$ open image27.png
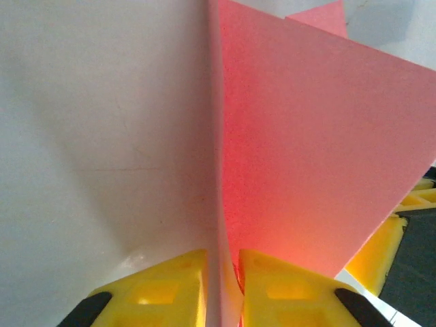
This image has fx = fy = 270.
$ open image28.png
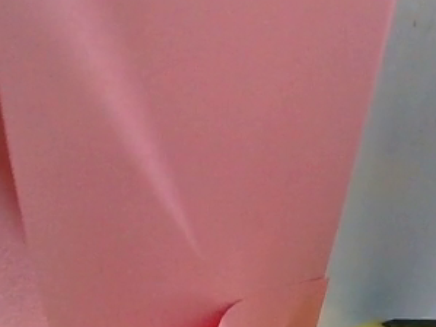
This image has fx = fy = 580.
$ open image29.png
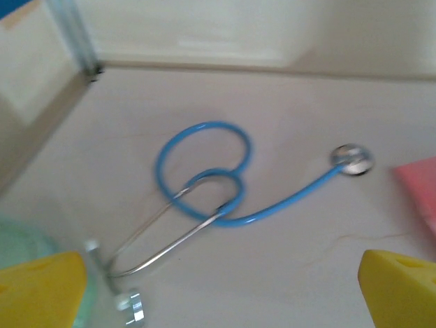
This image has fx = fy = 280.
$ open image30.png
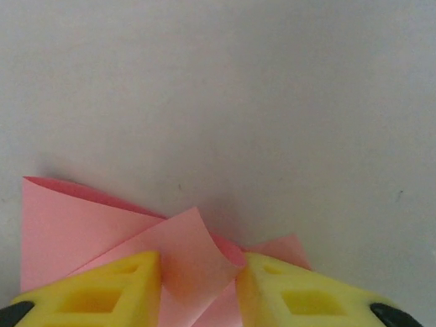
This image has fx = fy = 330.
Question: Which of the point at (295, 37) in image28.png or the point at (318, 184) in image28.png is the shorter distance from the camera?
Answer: point at (295, 37) in image28.png

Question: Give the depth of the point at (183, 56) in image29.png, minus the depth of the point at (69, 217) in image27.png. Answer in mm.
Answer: 442

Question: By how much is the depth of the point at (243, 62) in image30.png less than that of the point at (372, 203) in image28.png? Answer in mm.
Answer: 95

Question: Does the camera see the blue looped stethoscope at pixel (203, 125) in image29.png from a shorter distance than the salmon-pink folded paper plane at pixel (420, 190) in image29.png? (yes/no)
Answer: No

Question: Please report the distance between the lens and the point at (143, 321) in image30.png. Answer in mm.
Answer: 72

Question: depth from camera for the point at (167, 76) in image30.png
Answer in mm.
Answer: 78

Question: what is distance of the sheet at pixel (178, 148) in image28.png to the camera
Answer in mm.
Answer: 103

